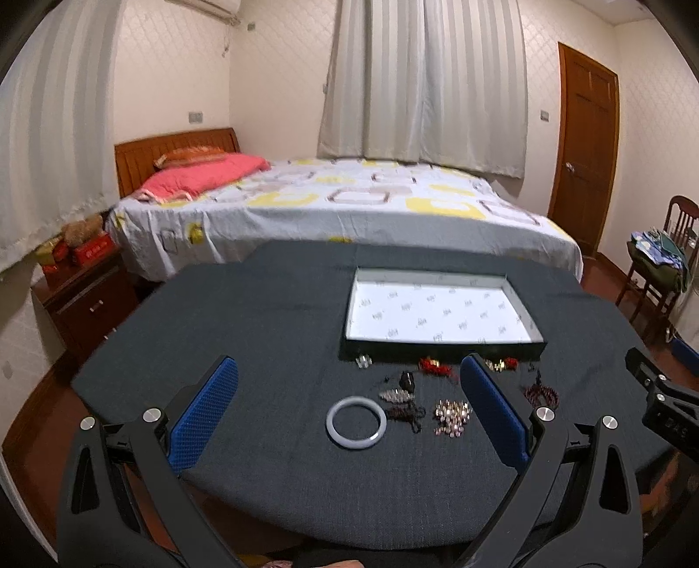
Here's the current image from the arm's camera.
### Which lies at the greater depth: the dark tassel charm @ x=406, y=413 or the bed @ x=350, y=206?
the bed

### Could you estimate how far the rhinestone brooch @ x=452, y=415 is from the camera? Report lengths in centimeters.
28.6 cm

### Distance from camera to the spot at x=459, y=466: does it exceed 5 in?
yes

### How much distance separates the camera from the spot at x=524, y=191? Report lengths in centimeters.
188.9 cm

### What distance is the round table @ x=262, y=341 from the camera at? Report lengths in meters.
0.401 m

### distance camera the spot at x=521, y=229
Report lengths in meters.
0.701 m

